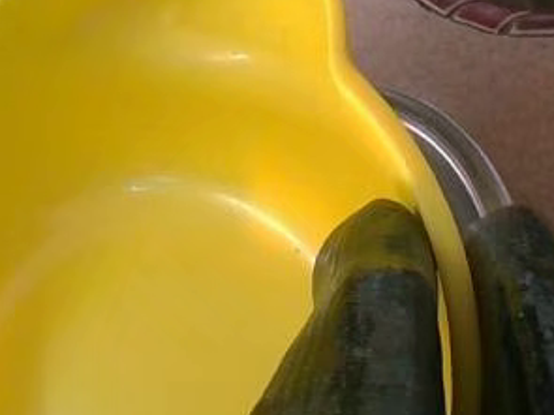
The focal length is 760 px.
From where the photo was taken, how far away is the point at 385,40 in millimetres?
216

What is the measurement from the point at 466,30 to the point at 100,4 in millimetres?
103

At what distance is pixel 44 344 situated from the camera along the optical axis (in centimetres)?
15.6

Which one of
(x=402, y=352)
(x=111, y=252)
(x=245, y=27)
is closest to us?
(x=402, y=352)

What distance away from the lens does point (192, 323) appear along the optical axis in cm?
14.5

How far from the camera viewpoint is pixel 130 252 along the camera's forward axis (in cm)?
15.4

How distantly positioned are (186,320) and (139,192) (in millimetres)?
28

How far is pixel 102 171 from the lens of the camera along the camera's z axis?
15.3cm

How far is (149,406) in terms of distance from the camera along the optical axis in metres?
0.14

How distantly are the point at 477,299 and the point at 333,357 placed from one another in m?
0.02

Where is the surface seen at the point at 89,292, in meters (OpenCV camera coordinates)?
(-0.036, 0.017, 0.156)

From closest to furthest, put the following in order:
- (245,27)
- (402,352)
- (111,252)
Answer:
(402,352) < (245,27) < (111,252)

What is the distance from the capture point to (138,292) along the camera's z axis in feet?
0.50

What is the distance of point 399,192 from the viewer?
93mm

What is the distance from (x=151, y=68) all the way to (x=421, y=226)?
0.232 ft

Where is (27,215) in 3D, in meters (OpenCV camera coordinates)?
(-0.048, 0.001, 0.155)

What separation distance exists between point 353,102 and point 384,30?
0.437 feet

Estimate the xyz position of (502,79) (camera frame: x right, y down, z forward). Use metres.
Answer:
(0.054, -0.031, 0.176)

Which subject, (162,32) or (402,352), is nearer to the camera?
(402,352)

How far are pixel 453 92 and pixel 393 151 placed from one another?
100 millimetres

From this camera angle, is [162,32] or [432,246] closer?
[432,246]

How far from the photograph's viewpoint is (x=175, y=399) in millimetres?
141
